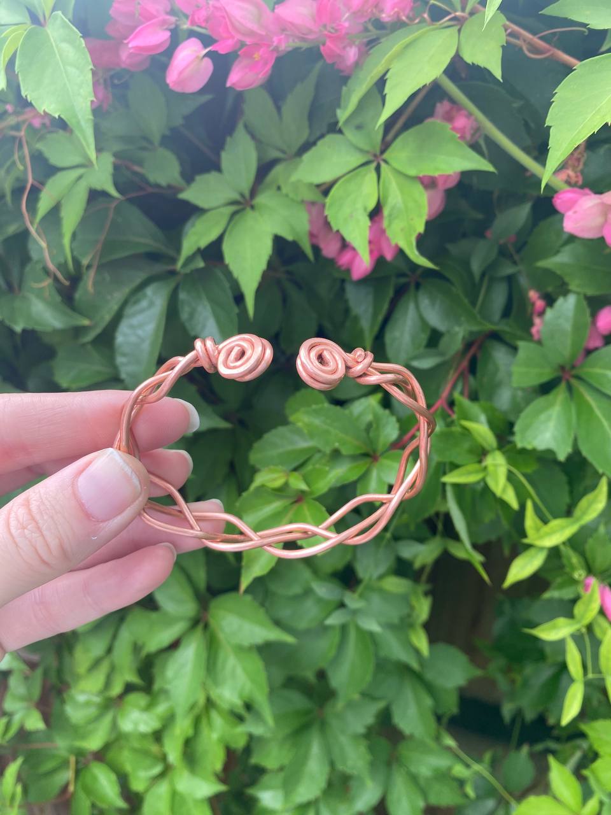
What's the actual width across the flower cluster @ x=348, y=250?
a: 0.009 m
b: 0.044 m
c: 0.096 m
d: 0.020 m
b

